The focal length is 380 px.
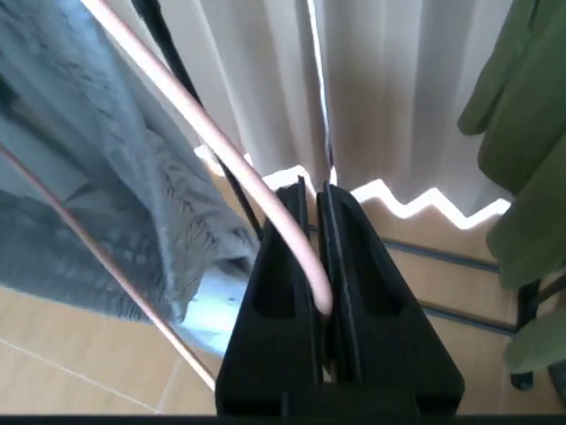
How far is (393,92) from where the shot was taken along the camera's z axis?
0.861 metres

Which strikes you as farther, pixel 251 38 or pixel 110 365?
pixel 110 365

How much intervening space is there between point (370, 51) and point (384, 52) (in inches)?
1.15

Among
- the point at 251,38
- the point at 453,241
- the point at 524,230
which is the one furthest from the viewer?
the point at 453,241

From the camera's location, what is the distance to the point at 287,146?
3.690 ft

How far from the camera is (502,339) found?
94.5 centimetres

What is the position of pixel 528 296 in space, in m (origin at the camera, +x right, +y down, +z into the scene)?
(0.611, 0.210, 0.942)

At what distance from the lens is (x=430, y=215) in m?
1.111

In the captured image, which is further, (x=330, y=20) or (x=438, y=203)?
(x=438, y=203)

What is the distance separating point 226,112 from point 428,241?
0.676 meters

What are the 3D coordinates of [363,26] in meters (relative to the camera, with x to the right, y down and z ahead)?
(0.152, -0.350, 0.720)

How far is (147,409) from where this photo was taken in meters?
1.083

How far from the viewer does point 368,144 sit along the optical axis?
1.055 m

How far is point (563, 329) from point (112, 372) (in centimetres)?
114.2

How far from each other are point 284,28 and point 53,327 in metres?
1.165

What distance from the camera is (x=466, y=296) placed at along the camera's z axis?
3.294ft

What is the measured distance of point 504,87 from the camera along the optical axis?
0.551 m

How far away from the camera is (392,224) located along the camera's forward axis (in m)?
1.123

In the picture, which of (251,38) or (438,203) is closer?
(251,38)

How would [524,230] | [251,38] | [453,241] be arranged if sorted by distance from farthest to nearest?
[453,241]
[251,38]
[524,230]

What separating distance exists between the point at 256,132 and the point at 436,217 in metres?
0.572

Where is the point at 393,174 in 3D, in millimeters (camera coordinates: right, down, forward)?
(326, -113, 1133)

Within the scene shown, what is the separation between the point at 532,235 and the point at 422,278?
53.4 centimetres
